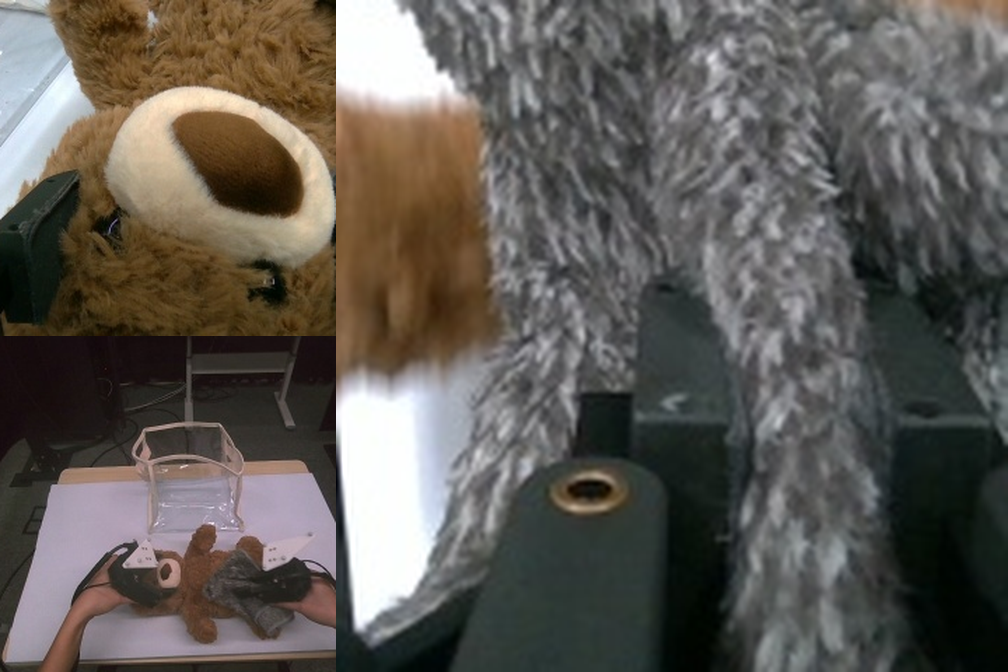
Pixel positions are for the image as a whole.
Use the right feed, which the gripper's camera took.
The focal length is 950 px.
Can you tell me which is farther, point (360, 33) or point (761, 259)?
point (360, 33)

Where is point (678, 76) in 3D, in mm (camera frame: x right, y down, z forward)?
(1, -30, 108)

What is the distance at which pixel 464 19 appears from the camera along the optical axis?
0.11m

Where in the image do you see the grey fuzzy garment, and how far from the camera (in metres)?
(801, 250), 0.088 metres

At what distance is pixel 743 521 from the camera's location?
77 mm

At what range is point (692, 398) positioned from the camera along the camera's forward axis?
0.08 metres

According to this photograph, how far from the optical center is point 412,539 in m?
0.21

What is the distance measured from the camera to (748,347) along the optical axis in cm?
8.4

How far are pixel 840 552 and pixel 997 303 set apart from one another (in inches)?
1.63

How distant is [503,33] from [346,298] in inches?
2.26

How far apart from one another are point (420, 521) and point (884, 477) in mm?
153

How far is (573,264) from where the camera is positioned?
11.4cm

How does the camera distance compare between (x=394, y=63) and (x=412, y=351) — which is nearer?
(x=412, y=351)

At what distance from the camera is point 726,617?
2.97 inches

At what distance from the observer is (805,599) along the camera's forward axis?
7.2 cm

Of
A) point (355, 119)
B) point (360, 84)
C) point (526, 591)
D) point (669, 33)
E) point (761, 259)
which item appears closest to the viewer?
point (526, 591)

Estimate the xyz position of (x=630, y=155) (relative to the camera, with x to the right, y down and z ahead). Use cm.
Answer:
(-0.5, -2.2, 11.4)
